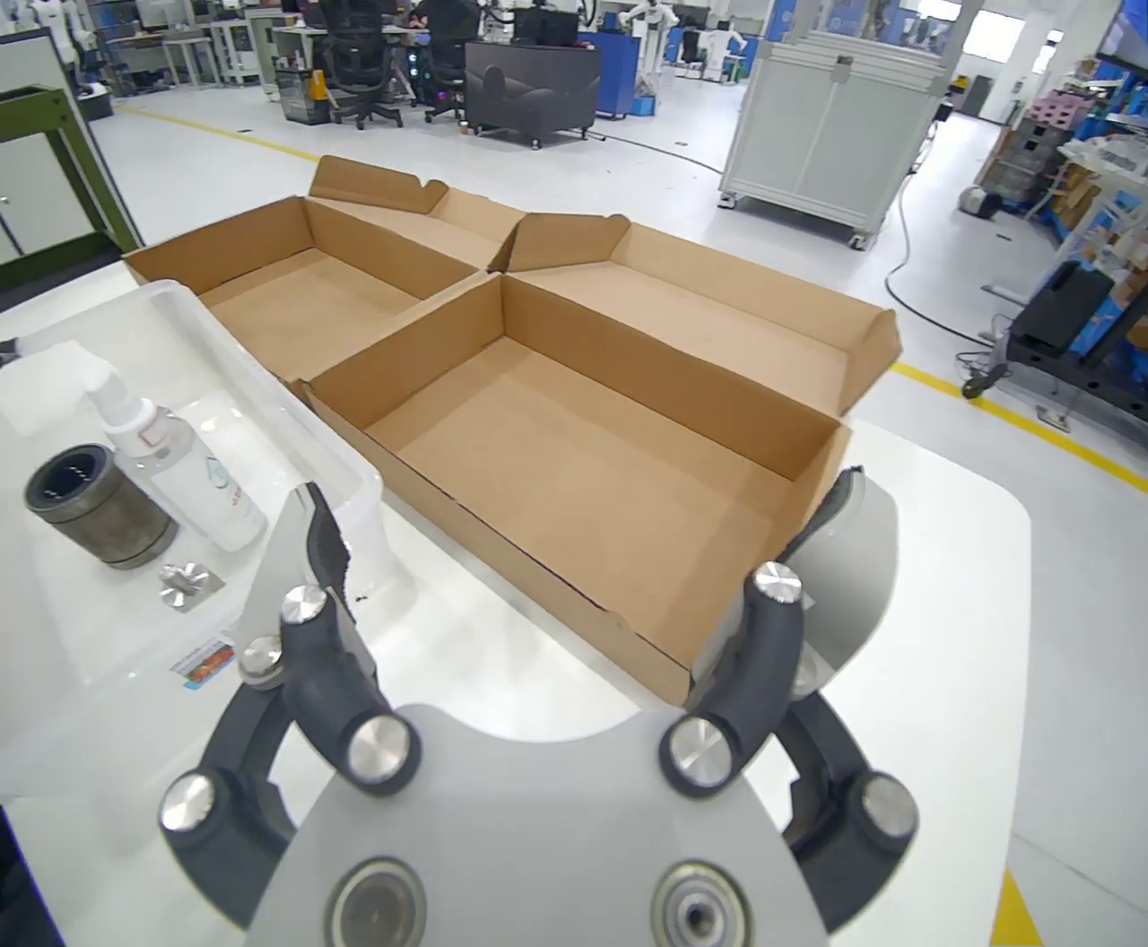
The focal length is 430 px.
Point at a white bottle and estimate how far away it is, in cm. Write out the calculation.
Pixel: (157, 442)
Edge pixels: (143, 477), (193, 431)
Size in pixels = √((193 - 143)² + (477 - 431)²) = 68 px
Real size ≈ 3.3 cm
Depth = focal length × real size / size in pixels = 430 × 3.3 / 68 = 20.9 cm
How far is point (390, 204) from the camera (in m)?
0.608
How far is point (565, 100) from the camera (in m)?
3.094
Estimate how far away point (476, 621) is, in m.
0.261
